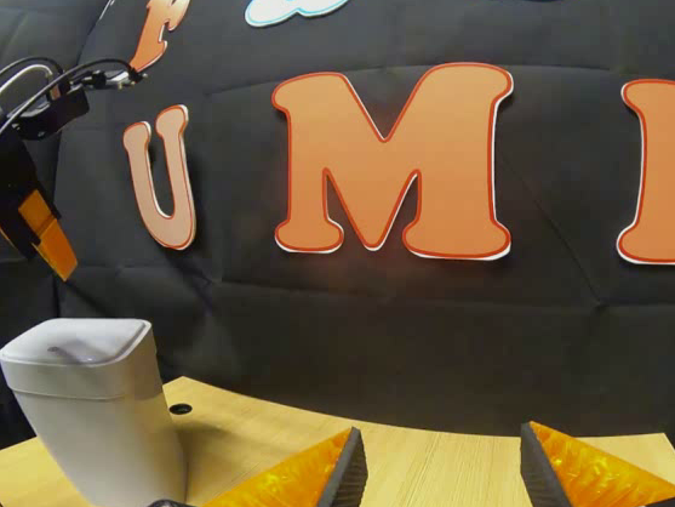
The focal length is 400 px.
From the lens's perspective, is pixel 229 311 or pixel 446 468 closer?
pixel 446 468

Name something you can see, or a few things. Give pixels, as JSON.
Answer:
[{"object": "white desktop bin", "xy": [97, 414]}]

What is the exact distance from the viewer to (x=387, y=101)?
47.5 cm

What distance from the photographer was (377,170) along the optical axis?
490 mm

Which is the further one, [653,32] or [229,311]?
[229,311]

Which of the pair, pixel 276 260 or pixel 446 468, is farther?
pixel 276 260

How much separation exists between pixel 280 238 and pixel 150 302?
0.39 metres

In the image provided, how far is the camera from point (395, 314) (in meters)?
0.53

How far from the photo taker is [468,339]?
49.3 cm

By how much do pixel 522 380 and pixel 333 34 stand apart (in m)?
0.66

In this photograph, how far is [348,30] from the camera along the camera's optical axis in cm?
50.7

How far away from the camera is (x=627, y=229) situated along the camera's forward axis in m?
0.37

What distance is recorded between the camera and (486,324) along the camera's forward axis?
0.48 metres

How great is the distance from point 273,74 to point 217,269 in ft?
1.25

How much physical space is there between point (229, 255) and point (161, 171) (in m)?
0.24

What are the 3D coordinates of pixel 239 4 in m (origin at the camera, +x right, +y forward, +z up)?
(-0.237, 0.618, 0.562)

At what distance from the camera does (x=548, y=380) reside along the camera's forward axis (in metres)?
0.46

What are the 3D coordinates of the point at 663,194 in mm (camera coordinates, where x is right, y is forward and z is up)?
(390, 344, 87)
